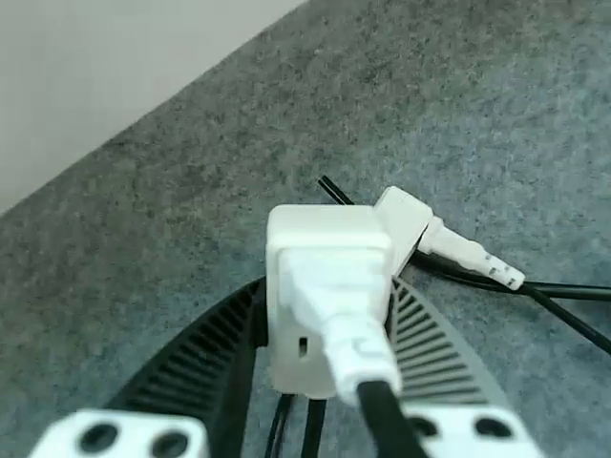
Query: the spot at pixel (164, 398) further than 6 cm from cam
[A] No
[B] Yes
Result: B
Query: Quick one: depth of the angled plug at (407, 219)?
[A] 9.5 cm
[B] 30.3 cm
[C] 5.3 cm
[D] 17.0 cm
Result: D
Query: Could you estimate how far the spot at pixel (472, 134) is from the camera?
[A] 20.4 cm
[B] 4.4 cm
[C] 2.1 cm
[D] 9.5 cm
Result: A
Query: Depth of the spot at pixel (66, 126) from the viewer?
[A] 26.9 cm
[B] 18.9 cm
Result: A
Query: How distant is the spot at pixel (164, 398) from the angled plug at (407, 219)?
[A] 11.5 cm
[B] 5.5 cm
Result: A
Query: What distance is the spot at pixel (415, 38) from the camera at?
[A] 94.3 cm
[B] 46.6 cm
[C] 190.6 cm
[D] 23.1 cm
Result: D
Query: What is the Euclidean distance between the spot at pixel (539, 331) and the spot at pixel (58, 303)?
[A] 4.9 cm
[B] 25.4 cm
[C] 8.5 cm
[D] 14.7 cm
Result: B
Query: Give the depth of the spot at pixel (542, 44) relative to the camera.
[A] 85.6 cm
[B] 42.1 cm
[C] 20.7 cm
Result: C
